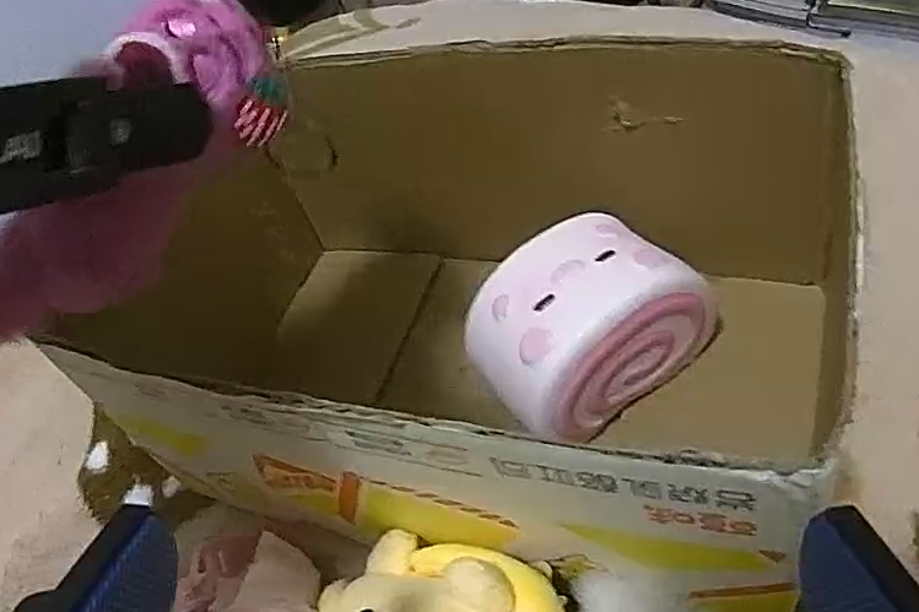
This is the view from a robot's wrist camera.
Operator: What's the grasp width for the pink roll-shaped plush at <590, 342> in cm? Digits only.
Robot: 7.5
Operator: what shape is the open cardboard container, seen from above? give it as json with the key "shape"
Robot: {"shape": "rectangular"}
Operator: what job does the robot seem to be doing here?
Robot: putting soft toys in a cardboard box
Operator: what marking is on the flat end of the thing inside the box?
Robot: it has a pink and white spiral on it.
